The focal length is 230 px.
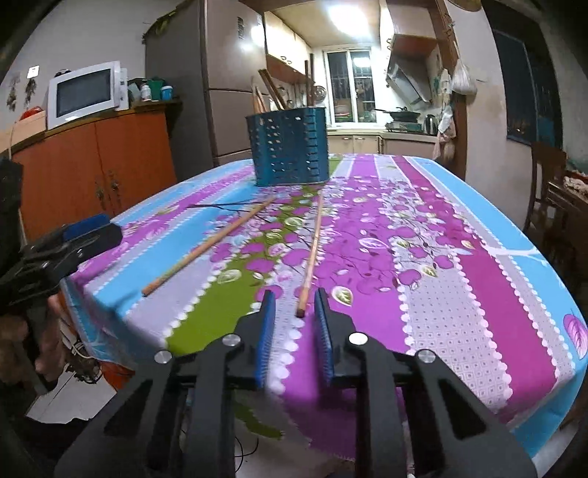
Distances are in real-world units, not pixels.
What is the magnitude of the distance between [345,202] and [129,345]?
0.949 ft

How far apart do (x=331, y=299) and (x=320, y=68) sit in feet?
12.859

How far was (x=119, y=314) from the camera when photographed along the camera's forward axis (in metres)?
0.137

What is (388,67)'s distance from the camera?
6.109 feet

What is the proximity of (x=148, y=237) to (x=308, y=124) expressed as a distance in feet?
1.003

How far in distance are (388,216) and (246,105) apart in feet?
3.855

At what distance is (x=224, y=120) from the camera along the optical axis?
962mm

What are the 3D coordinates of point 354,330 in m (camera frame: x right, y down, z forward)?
(0.024, 0.036, 0.086)

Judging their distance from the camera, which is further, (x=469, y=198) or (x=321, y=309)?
(x=469, y=198)

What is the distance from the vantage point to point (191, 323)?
13.2 cm

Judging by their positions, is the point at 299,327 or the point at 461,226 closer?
the point at 299,327

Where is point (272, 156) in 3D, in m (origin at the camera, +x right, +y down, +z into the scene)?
(-0.041, -0.157, 0.386)

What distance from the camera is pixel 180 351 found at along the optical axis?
0.364 feet

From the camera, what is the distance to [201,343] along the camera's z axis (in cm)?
11.7

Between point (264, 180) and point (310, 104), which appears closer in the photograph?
point (310, 104)

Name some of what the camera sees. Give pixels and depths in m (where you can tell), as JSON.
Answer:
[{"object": "microwave", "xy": [84, 94]}, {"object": "orange cabinet", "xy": [95, 166]}, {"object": "chopstick", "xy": [312, 256], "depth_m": 0.185}]

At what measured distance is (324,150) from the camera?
1.235ft

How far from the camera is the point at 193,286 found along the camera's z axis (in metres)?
0.167
